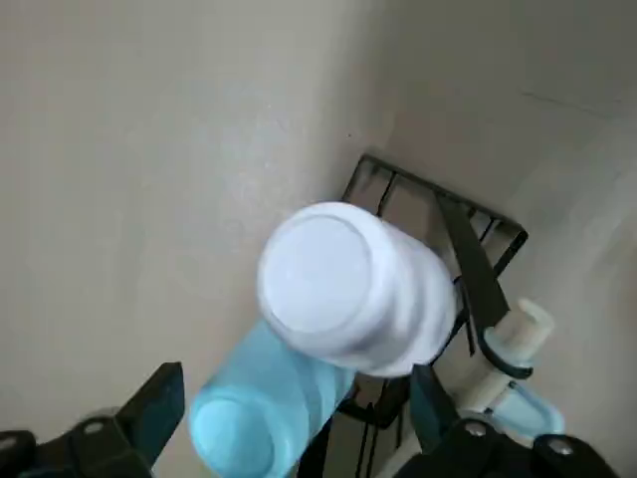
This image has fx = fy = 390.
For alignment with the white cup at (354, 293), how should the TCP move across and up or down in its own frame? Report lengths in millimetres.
right by 22 millimetres, then up by 30 millimetres
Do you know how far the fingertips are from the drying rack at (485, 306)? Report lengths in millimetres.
roughly 76 millimetres
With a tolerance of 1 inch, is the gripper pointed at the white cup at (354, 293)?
nope
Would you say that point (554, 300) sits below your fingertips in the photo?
nope
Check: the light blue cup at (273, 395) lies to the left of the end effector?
yep
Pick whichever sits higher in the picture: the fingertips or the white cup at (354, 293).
the white cup at (354, 293)
